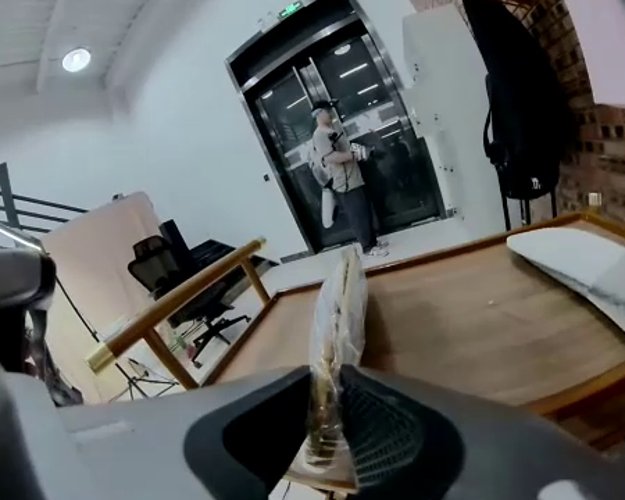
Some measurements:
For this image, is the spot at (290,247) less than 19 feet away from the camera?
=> Yes
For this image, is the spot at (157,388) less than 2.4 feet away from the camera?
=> No
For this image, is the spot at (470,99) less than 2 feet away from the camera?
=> No
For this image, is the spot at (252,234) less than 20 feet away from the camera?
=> Yes
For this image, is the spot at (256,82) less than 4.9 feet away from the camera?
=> No
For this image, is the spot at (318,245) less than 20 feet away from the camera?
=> Yes
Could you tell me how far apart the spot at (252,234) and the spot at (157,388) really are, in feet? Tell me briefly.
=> I get 8.4 feet.
